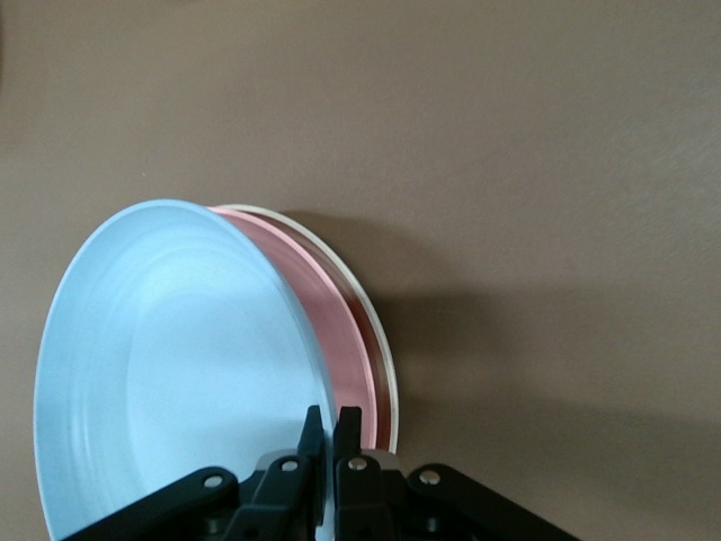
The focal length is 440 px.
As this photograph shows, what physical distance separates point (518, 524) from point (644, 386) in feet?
0.356

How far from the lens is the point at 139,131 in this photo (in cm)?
30.5

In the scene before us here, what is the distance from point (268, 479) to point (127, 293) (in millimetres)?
133

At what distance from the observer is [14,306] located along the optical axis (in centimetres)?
39.4

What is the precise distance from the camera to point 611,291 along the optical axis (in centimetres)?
17.3

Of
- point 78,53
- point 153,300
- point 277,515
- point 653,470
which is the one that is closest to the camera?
point 277,515

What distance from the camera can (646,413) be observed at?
0.550 feet

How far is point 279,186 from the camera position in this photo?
250mm

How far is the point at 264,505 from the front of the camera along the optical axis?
0.095 metres

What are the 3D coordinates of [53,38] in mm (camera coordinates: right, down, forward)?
(-252, -189, 351)

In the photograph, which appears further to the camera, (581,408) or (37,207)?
(37,207)

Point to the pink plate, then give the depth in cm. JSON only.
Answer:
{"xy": [337, 326], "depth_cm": 19.1}

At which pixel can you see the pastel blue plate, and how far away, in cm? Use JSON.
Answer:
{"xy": [170, 361], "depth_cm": 20.4}

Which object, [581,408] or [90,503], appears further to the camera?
[90,503]

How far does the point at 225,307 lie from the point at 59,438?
0.112 meters

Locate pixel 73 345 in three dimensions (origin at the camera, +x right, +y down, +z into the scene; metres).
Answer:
(-0.139, 0.035, 0.208)

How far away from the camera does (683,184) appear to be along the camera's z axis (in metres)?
0.160

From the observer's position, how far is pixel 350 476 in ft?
0.366

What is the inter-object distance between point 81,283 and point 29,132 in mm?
271

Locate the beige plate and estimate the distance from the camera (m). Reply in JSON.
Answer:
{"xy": [381, 345], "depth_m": 0.212}
